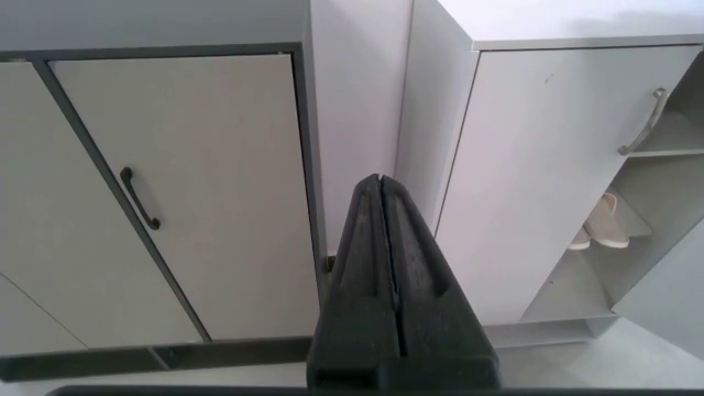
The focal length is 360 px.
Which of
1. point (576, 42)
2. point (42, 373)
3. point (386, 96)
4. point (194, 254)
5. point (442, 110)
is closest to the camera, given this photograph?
point (576, 42)

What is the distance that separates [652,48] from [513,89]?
0.459 ft

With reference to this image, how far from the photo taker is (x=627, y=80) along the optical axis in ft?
1.268

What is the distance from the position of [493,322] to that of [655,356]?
0.472 metres

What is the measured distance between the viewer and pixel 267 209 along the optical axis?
487 mm

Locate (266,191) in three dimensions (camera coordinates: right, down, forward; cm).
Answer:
(-10.5, -1.5, 46.5)

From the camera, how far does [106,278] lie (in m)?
0.597

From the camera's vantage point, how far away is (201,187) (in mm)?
458

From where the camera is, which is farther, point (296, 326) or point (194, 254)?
point (296, 326)

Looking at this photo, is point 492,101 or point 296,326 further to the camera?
point 296,326

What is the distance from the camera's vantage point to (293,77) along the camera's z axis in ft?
1.175

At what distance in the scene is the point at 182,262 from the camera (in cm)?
56.8

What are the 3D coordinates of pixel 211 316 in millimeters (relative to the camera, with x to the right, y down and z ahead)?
(-261, 215, 692)

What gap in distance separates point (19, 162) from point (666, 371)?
1.331 m

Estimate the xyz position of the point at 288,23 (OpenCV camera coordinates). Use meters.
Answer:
(-0.060, -0.179, 0.360)

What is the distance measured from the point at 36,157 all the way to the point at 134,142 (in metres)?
0.124

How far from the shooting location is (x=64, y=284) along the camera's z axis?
0.611m

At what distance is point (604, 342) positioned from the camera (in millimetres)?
926

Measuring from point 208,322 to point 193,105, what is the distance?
489 mm

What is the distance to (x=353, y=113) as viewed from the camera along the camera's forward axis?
0.718 m

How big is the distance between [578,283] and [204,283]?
0.851m

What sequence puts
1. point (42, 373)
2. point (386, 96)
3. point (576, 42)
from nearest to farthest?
point (576, 42)
point (386, 96)
point (42, 373)

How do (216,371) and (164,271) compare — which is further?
(216,371)
